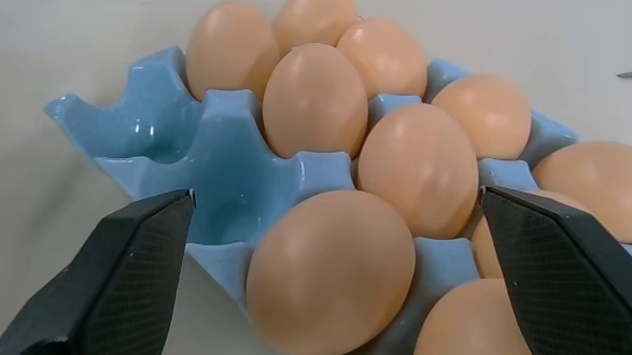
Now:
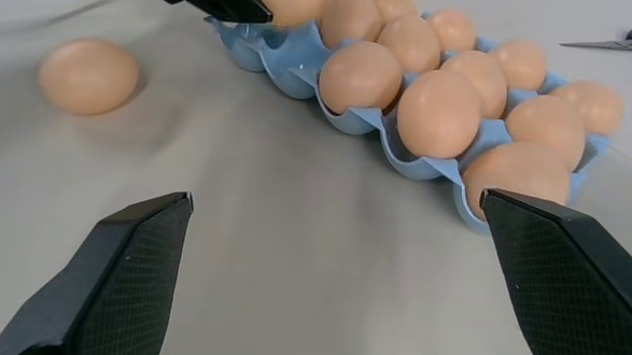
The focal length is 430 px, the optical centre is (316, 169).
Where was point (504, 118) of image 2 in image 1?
hidden
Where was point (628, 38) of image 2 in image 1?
out of view
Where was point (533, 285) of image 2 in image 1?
on the gripper
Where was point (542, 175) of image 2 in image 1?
out of view
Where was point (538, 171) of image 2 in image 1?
out of view
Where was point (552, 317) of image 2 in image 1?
on the gripper
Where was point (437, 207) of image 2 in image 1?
out of view
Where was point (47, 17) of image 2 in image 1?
out of view
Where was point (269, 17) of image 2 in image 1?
moved
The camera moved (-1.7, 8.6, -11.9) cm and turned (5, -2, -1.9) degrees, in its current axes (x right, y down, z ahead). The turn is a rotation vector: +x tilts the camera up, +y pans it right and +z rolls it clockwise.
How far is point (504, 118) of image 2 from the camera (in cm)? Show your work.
Match in image 1: hidden, so can't triangulate
Depth by eye ≈ 25.1 cm
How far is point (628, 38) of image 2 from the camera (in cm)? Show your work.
Match in image 1: out of view, so can't triangulate
Depth by eye ≈ 43.0 cm
